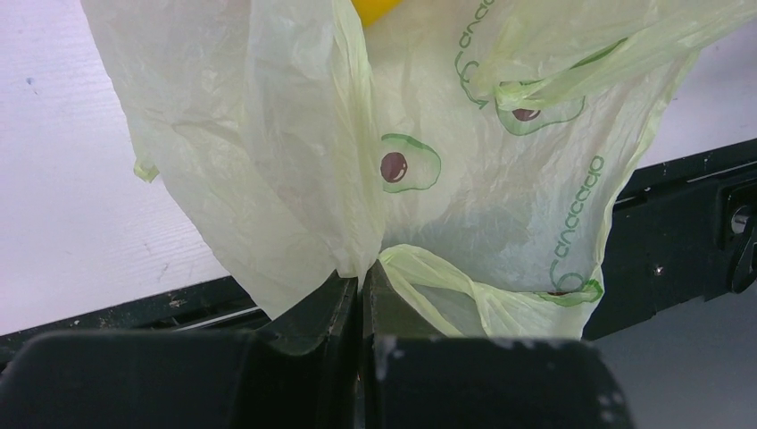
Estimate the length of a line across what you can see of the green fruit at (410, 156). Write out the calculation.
Real size ≈ 3.8 cm
Opposite edges: (410, 137), (410, 189)
Size in pixels = 189 - 137 = 52 px
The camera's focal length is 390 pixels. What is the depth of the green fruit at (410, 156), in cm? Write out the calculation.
Depth = focal length * real size / size in pixels = 390 * 3.8 / 52 = 28.5 cm
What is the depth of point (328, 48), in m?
0.124
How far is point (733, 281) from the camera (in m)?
0.425
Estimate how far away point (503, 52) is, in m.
0.277
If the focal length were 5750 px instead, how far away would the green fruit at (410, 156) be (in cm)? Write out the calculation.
Depth = focal length * real size / size in pixels = 5750 * 3.8 / 52 = 420.2 cm
